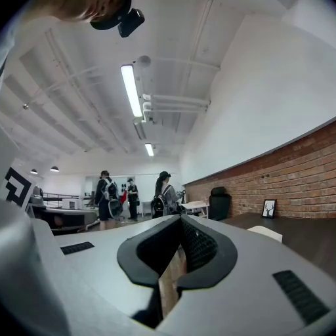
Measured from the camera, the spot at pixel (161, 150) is 190.9 inches away.
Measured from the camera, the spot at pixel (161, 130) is 102.0 inches away.
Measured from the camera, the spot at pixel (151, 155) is 179.8 inches away.
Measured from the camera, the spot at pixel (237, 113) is 37.9 inches away.
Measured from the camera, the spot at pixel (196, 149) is 102.8 inches away.
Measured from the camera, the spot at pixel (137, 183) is 196.2 inches away.
